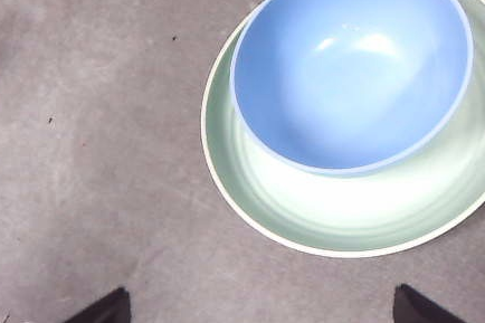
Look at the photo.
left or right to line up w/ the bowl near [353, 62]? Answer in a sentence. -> The bowl near [353, 62] lies to the gripper's right.
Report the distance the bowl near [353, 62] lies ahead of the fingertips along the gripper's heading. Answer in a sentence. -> The forward distance from the fingertips along the tool axis to the bowl near [353, 62] is 0.254 meters.
